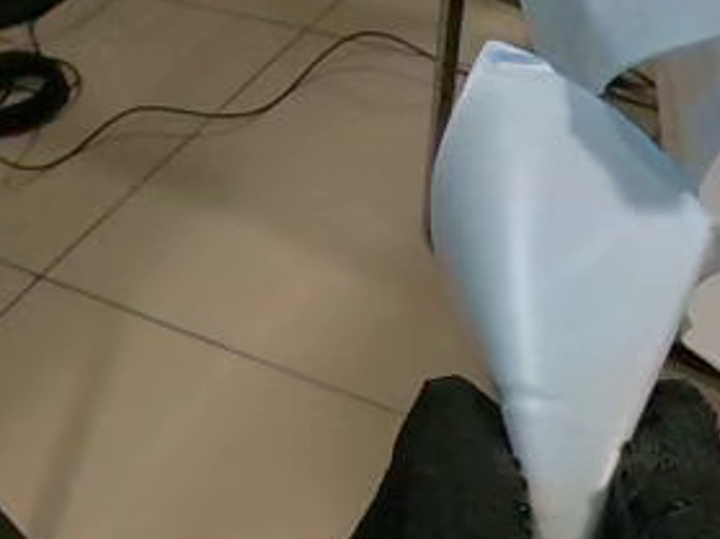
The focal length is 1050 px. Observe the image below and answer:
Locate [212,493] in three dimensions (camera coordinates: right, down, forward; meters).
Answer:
(-0.133, 0.206, 0.950)

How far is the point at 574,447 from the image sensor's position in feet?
0.24

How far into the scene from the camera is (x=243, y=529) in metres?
0.92

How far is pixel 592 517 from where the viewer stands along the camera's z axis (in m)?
0.07

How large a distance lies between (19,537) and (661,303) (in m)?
0.90

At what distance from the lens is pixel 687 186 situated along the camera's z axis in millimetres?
103

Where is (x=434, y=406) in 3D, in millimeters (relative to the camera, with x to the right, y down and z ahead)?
(6, 11, 80)

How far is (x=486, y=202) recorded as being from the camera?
0.09 meters

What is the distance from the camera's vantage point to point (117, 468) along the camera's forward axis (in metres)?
0.99

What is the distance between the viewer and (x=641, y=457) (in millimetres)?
73

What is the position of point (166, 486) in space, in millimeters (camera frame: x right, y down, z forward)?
(-177, 201, 965)

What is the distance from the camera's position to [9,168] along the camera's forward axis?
135.9 centimetres

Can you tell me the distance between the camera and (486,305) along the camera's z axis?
86 mm
